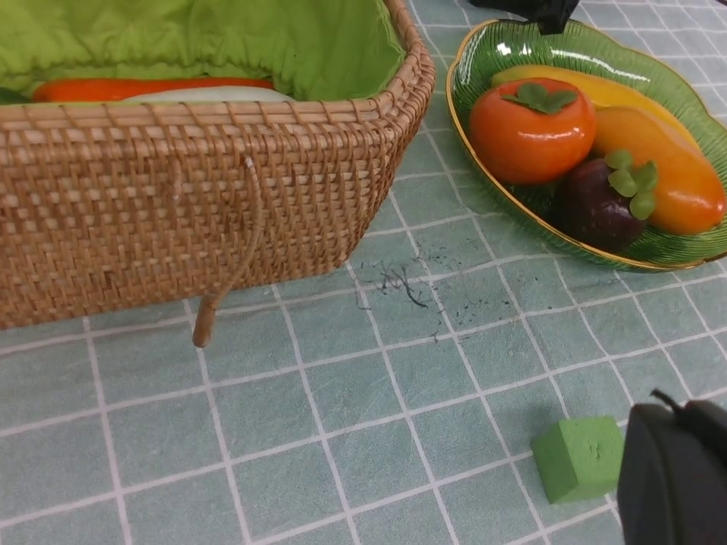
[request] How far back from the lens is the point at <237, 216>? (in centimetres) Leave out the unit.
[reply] 31.7
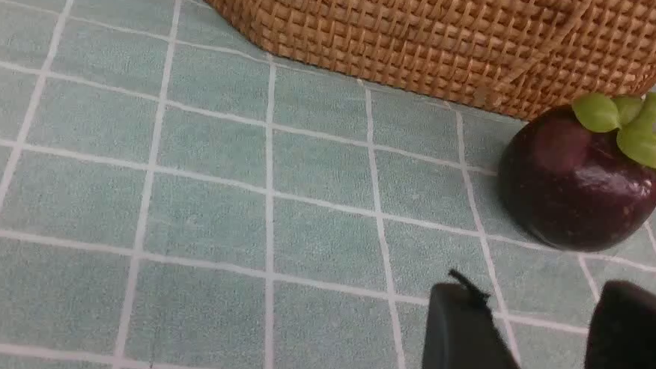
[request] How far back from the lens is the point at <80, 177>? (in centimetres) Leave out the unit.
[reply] 24.4
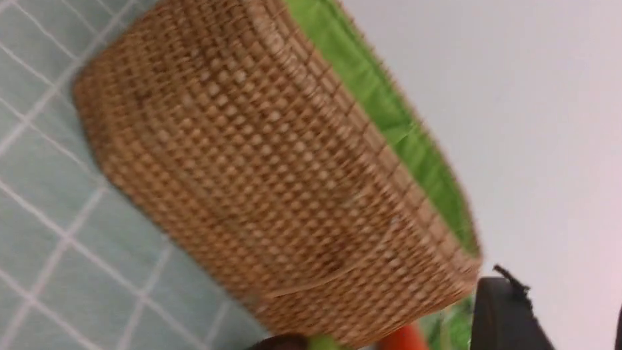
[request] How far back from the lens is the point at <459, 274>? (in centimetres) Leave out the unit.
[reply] 36.2
